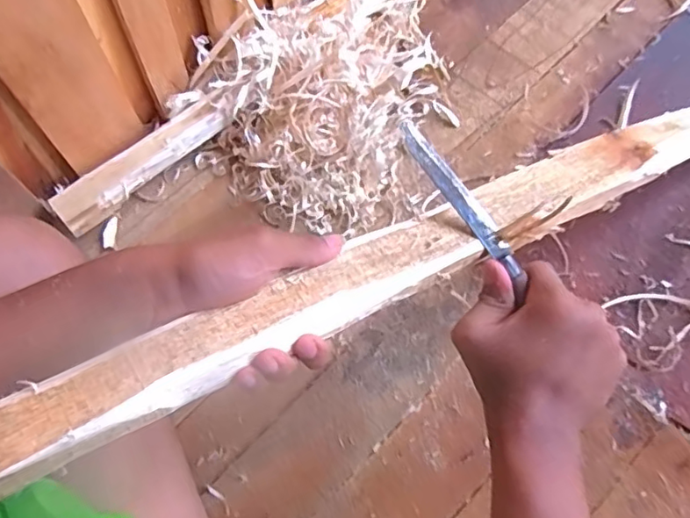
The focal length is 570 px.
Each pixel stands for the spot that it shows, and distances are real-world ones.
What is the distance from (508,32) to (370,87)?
216mm

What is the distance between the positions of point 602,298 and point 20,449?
538 millimetres

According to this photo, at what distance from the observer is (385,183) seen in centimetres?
63.5

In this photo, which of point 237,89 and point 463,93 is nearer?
point 237,89

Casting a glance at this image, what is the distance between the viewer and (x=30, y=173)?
56.4 centimetres

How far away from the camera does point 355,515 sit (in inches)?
20.60

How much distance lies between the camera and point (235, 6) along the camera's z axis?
0.604 meters

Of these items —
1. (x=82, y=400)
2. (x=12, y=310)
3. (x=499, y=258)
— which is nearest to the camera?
(x=82, y=400)

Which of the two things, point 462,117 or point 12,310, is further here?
point 462,117

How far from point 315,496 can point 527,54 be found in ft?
1.846

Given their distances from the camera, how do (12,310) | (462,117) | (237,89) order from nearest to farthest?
(12,310), (237,89), (462,117)

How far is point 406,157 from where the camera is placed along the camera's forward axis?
65.1 cm

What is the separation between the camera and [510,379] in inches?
14.52

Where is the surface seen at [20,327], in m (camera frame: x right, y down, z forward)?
(-0.182, 0.039, 0.305)

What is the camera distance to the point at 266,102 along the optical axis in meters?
0.617

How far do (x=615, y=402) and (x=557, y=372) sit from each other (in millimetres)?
240

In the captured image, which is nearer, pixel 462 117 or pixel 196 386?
pixel 196 386

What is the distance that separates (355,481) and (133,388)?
1.024 ft

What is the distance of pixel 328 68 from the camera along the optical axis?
0.620 meters

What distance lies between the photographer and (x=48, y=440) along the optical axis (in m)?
0.258

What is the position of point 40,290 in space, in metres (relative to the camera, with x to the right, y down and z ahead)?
(-0.174, 0.018, 0.312)

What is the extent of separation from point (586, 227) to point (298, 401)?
0.353 meters

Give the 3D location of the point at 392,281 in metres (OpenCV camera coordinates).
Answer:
(0.029, 0.014, 0.359)
